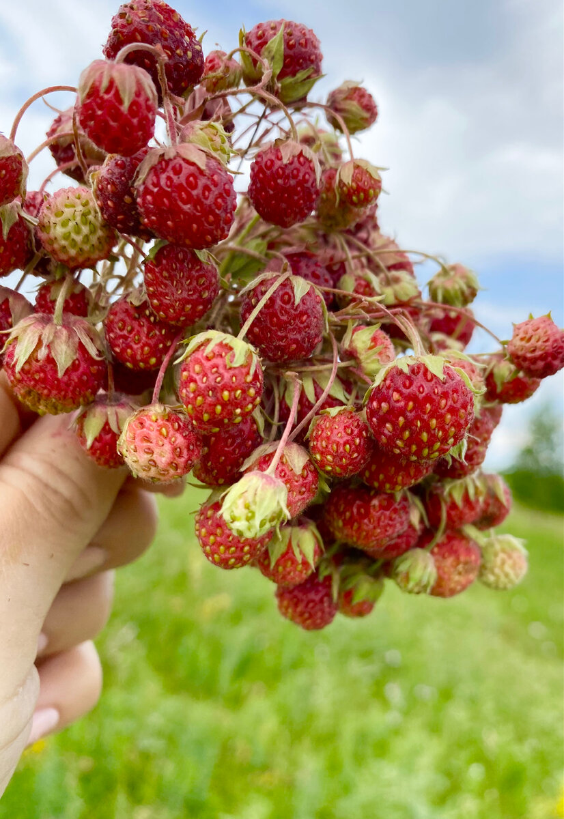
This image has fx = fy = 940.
What depth does the camera see the wild strawberry at (419, 408) at? The depth is 146 mm.
What depth does the camera see pixel (9, 582) at? The depth is 188 mm.
What depth does the camera see pixel (290, 91) at? The depth is 172 mm.
What depth does the camera see pixel (441, 539) at? The depth is 198 mm.
What depth does the camera see pixel (131, 110) at? The depth is 133 mm.
